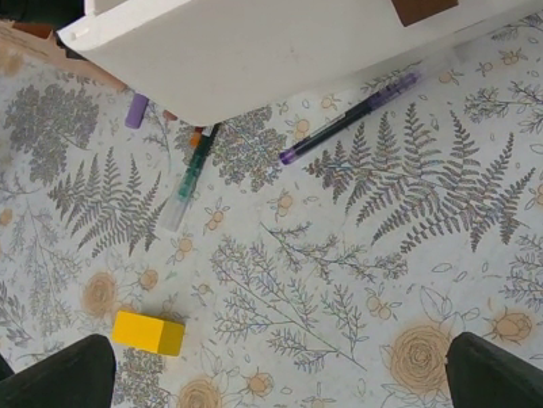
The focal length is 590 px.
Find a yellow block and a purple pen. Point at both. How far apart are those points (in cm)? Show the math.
Yellow block: pixel (148, 334), depth ≈ 44.0 cm
Purple pen: pixel (383, 96), depth ≈ 41.0 cm
Gap in the image plane ≈ 24.1 cm
Depth gap = 44.0 - 41.0 = 3.0 cm
Distance = √(gap in the image plane² + depth gap²) = √(24.1² + 3.0²) = 24.3 cm
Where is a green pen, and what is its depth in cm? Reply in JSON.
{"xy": [187, 185], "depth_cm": 48.2}
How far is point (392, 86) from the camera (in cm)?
40.9
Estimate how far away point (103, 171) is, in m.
0.543
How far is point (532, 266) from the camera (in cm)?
34.1
